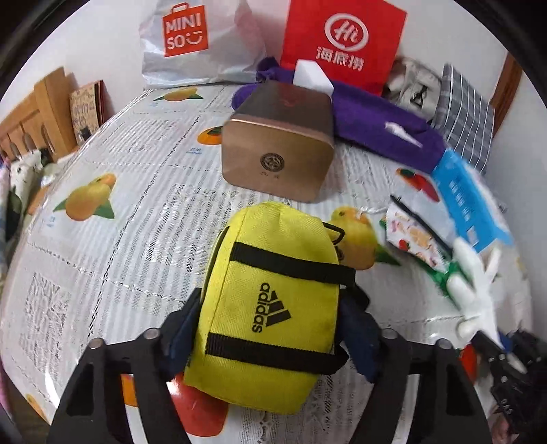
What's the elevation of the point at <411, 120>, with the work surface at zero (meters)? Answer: 0.027
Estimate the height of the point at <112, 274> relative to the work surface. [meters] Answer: 0.000
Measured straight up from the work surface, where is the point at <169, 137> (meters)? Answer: 0.000
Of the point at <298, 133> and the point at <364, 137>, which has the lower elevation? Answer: point at <364, 137>
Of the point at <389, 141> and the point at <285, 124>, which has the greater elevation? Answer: point at <285, 124>
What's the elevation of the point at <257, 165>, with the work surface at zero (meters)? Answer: 0.026
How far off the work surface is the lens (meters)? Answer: 0.127
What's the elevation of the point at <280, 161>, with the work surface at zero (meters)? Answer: 0.035
